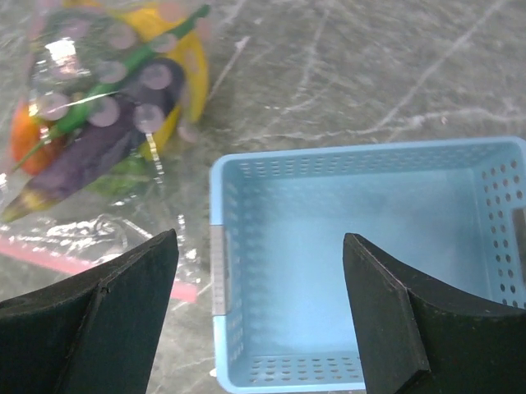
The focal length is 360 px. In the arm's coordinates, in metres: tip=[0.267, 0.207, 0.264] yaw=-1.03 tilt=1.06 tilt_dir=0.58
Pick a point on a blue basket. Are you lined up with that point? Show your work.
Blue basket: at (431, 196)
Spot straight below the gripper: (286, 255)
Gap right in the picture ~ 0.162 m
Gap up in the picture ~ 0.065 m
Picture right, in the arm's axes = (cos(yaw), sin(yaw)) = (cos(-1.03), sin(-1.03)) = (0.515, -0.857)
Picture up, in the arm's axes = (-sin(yaw), cos(yaw)) = (0.857, 0.515)
Move = gap right * picture right + gap up * picture up = 0.162 * (0.515, -0.857) + 0.065 * (0.857, 0.515) = (0.139, -0.105) m
New position = tip + move = (0.267, 0.207) + (0.139, -0.105) = (0.406, 0.102) m
Distance to move = sqrt(0.139**2 + (-0.105)**2) = 0.174 m
Lined up (within 0.02 m)? 0.174 >= 0.02, so no
